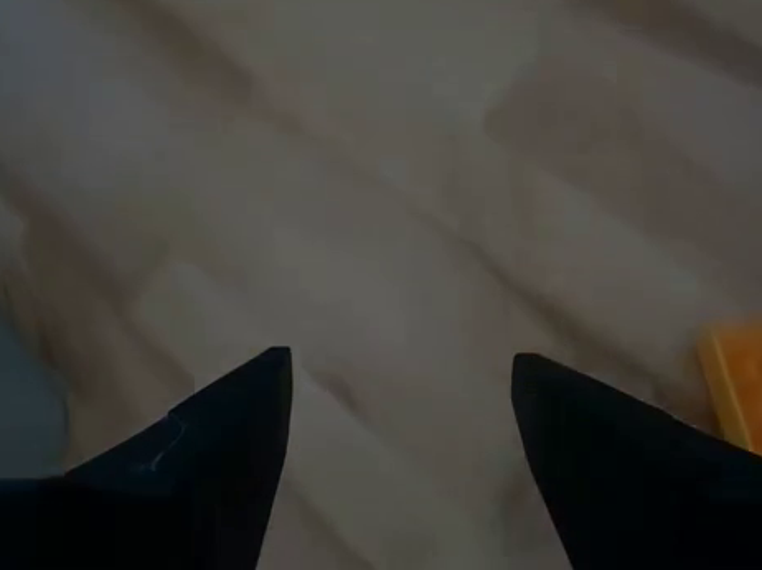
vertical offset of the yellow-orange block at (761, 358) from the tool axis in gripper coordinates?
down by 3.9 cm
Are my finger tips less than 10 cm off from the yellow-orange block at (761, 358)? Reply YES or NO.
NO
